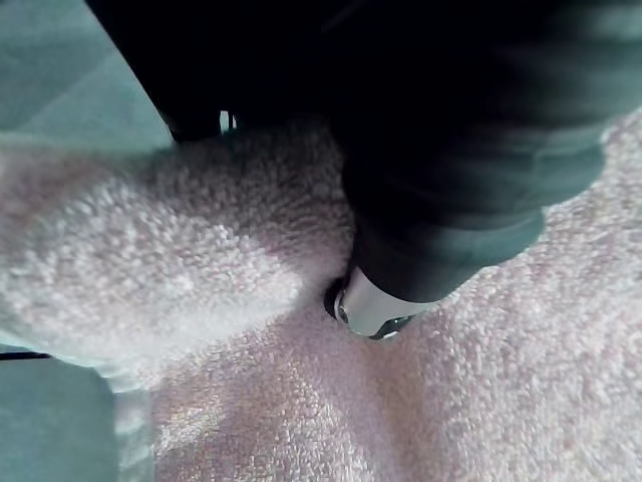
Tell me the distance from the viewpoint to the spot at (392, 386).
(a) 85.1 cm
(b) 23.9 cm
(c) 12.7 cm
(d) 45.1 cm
c

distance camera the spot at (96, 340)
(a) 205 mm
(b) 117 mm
b

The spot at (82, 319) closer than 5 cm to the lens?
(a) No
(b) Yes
a

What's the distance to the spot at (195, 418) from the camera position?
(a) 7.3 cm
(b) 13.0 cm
b

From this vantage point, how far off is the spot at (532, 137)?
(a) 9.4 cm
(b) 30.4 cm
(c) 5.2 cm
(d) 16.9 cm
c

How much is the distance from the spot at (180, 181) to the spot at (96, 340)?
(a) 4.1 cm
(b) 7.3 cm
b

